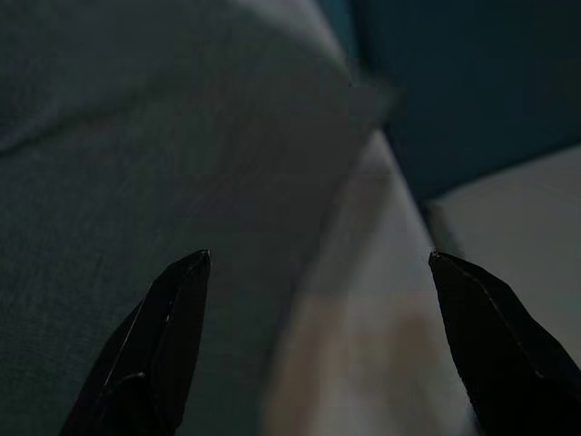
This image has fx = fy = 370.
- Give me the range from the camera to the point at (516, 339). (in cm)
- Roughly 7 centimetres
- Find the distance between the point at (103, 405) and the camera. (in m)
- Roughly 0.06 metres
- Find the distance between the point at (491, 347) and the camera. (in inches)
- Roughly 3 inches
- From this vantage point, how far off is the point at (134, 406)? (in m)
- Roughly 0.07 metres
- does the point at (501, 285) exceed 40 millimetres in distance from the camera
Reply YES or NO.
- YES
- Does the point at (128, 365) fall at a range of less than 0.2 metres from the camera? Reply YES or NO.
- YES
